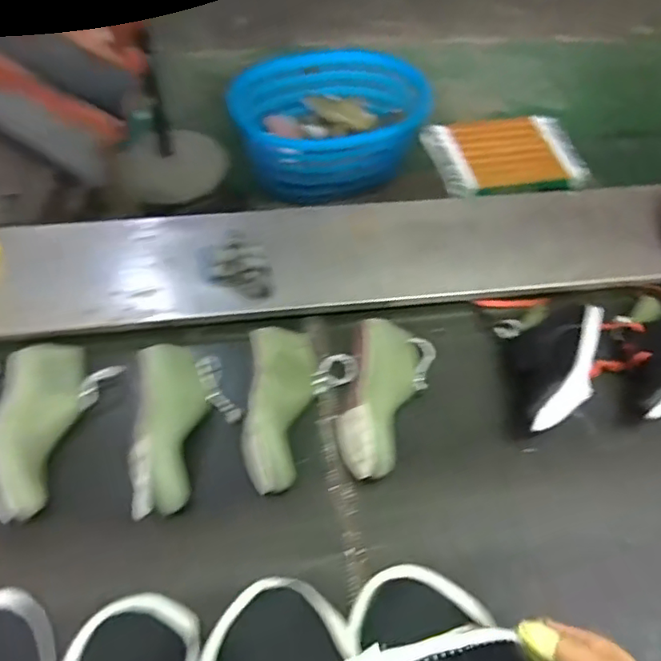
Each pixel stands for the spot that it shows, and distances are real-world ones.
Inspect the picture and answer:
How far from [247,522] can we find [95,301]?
0.43 m

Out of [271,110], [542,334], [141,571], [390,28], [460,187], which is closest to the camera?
[141,571]

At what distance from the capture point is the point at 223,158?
2.04 m

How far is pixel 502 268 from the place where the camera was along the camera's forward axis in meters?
1.01

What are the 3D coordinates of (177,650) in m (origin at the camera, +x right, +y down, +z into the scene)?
(-0.171, 0.358, 0.636)

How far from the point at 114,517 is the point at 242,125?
133.7cm

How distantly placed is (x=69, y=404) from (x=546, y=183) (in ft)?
3.86

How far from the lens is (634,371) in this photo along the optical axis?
0.84m

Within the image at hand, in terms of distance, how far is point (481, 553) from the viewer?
0.71 metres

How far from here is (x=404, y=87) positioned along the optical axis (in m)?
1.87

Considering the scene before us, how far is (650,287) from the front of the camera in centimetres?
95.1

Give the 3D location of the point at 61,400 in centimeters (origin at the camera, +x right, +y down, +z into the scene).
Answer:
(-36.0, 9.4, 76.1)

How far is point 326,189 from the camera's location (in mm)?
1827

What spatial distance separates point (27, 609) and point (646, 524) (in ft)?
2.53

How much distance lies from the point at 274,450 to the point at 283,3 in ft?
7.93

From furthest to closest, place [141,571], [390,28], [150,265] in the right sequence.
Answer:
[390,28]
[150,265]
[141,571]

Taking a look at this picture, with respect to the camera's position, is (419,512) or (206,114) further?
(206,114)

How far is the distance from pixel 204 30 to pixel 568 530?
8.299ft

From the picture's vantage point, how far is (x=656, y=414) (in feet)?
2.60

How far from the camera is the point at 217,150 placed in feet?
6.68

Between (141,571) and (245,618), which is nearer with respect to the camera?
(245,618)

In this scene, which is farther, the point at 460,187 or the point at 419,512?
the point at 460,187

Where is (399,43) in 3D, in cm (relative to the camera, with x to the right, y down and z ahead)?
(32.3, -133.9, 265.4)
